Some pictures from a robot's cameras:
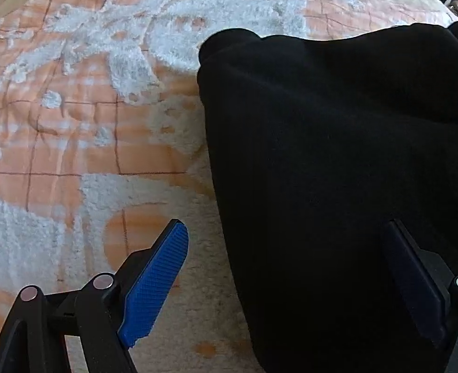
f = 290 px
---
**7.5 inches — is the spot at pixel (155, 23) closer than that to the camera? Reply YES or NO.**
NO

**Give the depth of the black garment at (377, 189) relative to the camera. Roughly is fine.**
Maybe 5 inches.

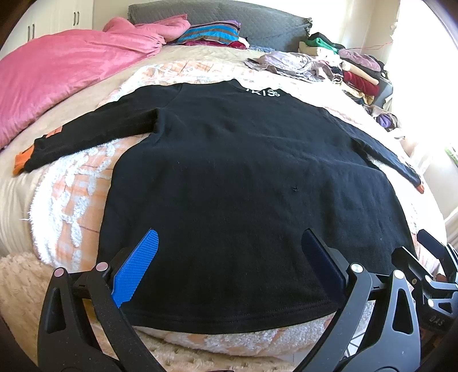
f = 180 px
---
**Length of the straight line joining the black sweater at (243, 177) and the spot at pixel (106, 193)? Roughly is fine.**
Close to 6 inches.

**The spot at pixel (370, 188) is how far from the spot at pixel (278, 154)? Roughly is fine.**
It's about 6 inches.

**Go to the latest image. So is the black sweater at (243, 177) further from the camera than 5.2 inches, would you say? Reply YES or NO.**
YES

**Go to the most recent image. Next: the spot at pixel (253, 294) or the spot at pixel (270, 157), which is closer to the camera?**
Looks like the spot at pixel (253, 294).

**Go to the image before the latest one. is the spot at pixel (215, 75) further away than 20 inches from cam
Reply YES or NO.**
NO

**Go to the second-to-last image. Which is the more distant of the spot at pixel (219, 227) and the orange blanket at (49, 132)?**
The orange blanket at (49, 132) is the more distant one.

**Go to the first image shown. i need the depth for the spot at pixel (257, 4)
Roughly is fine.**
I'd estimate 13 inches.

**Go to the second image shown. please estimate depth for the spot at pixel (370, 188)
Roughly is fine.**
That's 8 inches.

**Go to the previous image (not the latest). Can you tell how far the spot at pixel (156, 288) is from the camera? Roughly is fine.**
Looks like 4 inches.

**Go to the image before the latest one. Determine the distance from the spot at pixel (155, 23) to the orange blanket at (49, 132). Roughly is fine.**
About 7 inches.

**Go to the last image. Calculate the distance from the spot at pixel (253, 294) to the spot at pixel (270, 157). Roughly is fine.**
~6 inches

